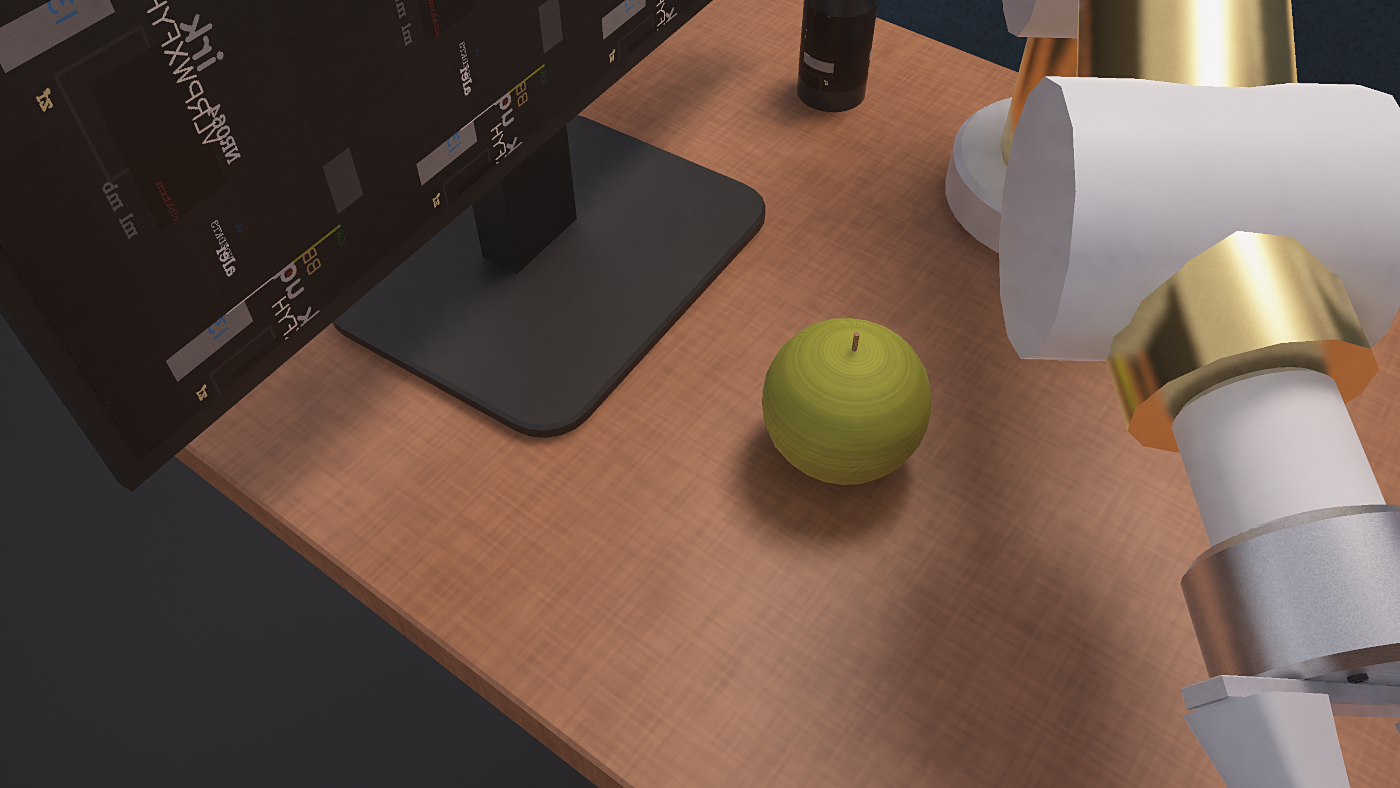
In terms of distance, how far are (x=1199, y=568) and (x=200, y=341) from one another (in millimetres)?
362

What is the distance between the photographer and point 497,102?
1.723ft

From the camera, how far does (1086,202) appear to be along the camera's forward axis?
345 millimetres

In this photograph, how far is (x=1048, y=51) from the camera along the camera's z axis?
57.8 cm

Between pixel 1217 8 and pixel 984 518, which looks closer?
pixel 1217 8

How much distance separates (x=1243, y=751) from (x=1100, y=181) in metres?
0.169

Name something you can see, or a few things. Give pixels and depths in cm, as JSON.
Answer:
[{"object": "monitor", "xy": [319, 183], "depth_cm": 44.9}]

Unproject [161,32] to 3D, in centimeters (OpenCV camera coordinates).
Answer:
(-17.4, -11.7, 36.0)

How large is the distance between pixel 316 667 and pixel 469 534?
3.563 ft

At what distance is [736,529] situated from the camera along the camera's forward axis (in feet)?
1.732

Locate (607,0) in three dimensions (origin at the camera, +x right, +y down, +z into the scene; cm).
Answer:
(-4.7, -20.0, 56.6)

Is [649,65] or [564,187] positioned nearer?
[564,187]

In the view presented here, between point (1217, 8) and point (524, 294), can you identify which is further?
point (524, 294)

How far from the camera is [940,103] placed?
740 millimetres

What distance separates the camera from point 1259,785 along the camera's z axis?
278mm

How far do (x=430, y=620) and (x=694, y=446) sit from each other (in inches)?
5.99

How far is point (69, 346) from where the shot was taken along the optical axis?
0.382 metres

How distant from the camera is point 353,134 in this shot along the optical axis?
45.4cm
